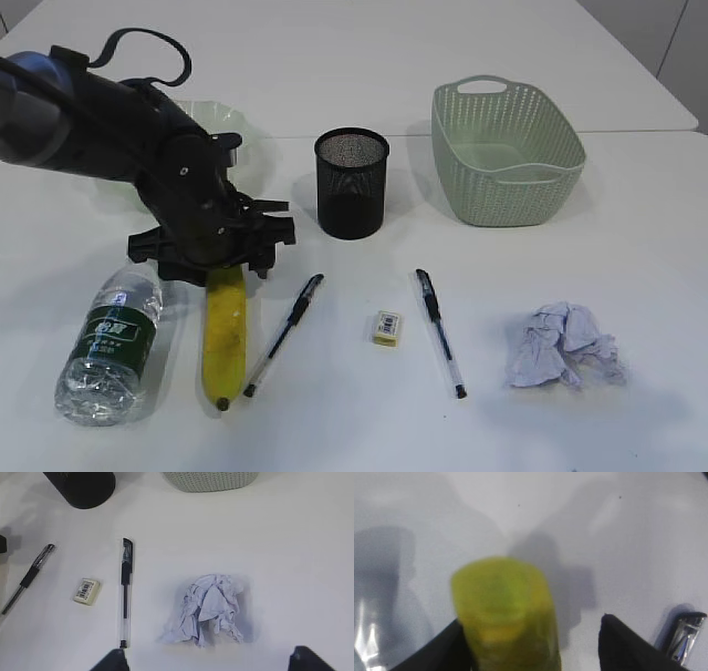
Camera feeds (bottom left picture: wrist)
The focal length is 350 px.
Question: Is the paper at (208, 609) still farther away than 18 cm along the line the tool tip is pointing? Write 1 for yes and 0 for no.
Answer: 1

